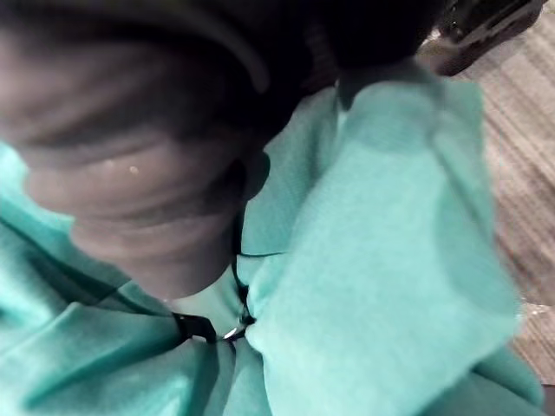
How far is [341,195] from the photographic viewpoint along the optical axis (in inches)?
2.27

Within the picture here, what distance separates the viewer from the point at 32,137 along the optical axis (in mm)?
40

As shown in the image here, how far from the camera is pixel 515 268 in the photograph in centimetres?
46.2

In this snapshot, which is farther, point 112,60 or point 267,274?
point 267,274

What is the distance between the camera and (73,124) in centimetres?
3.9

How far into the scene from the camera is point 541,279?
1.464ft

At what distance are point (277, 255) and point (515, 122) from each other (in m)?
0.586

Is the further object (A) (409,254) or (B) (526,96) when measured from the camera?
(B) (526,96)

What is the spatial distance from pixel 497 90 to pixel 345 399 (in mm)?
608

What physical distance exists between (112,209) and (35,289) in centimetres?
3.9

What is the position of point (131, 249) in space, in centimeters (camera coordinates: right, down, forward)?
(-3.4, 0.8, 6.5)

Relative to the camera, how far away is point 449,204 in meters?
0.043

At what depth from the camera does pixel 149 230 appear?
0.210 ft

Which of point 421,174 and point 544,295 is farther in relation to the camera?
point 544,295

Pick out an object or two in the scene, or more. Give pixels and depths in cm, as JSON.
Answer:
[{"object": "teal garment", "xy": [372, 260], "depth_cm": 5.1}]

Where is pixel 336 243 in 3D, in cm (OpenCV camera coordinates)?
(1.4, 0.6, 5.7)

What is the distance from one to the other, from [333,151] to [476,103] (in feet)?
0.101

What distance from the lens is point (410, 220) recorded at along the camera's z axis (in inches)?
1.79
